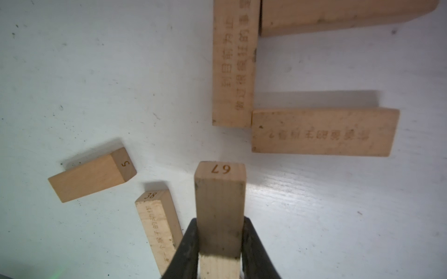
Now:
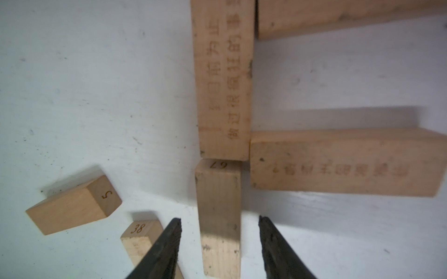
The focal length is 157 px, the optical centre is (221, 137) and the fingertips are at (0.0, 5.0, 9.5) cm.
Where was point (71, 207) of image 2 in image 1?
[93, 173]
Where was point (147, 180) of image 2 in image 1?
[162, 152]
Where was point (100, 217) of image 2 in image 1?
[119, 183]
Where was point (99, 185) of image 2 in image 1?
[120, 154]
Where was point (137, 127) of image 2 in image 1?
[158, 104]
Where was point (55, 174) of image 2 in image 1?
[77, 147]
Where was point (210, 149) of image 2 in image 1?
[221, 118]
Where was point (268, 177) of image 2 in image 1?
[265, 141]
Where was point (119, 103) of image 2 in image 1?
[145, 83]
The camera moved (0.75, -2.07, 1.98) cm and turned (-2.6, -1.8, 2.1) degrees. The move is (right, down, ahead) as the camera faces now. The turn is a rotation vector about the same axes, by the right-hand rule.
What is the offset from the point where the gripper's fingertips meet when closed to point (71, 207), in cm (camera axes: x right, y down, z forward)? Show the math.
Same point in image 1: (93, 173)
Lens distortion: small
Corrected for the turn = (93, 173) rotated by (2.6, 1.8, -2.1) degrees = (103, 169)
Parallax in y = 169 - 207 = -38 px
Pixels from centre = 169 - 137 = 32 px
Depth = (focal length × move down - pixels from centre × move ahead) / parallax = (157 × (-2.07) - 32 × 1.98) / (-38) = (-324.99 - 63.36) / (-38) = -388.35 / (-38) = 10.2 cm
Right of the camera ≈ -9.8 cm
Down from the camera ≈ 4.3 cm
From the fingertips = (right, down, depth) - fingertips = (-9.8, 4.3, 10.2) - (0.0, 5.0, 9.5) = (-9.8, -0.7, 0.7) cm
Is that point where the fingertips would close? no
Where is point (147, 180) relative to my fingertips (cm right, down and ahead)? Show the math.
Same point in image 1: (162, 152)
Lens distortion: small
Corrected for the turn = (162, 152) rotated by (2.6, 1.8, -2.1) degrees = (168, 147)
Parallax in y = 147 - 180 = -33 px
Pixels from centre = 147 - 137 = 10 px
Depth = (focal length × move down - pixels from centre × move ahead) / parallax = (157 × (-2.07) - 10 × 1.98) / (-33) = (-324.99 - 19.8) / (-33) = -344.79 / (-33) = 10.4 cm
Right of the camera ≈ -5.0 cm
Down from the camera ≈ 2.7 cm
From the fingertips = (right, down, depth) - fingertips = (-5.0, 2.7, 10.4) - (0.0, 5.0, 9.5) = (-5.0, -2.3, 0.9) cm
Is that point where the fingertips would close? no
